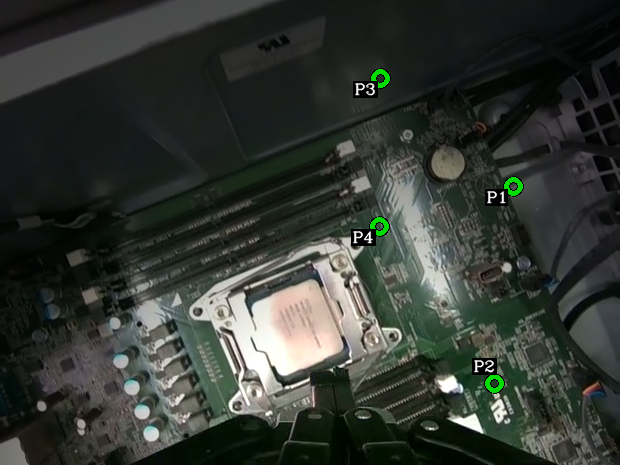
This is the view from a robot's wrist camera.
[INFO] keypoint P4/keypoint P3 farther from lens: keypoint P4
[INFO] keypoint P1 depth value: 240mm
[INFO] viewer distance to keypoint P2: 220mm
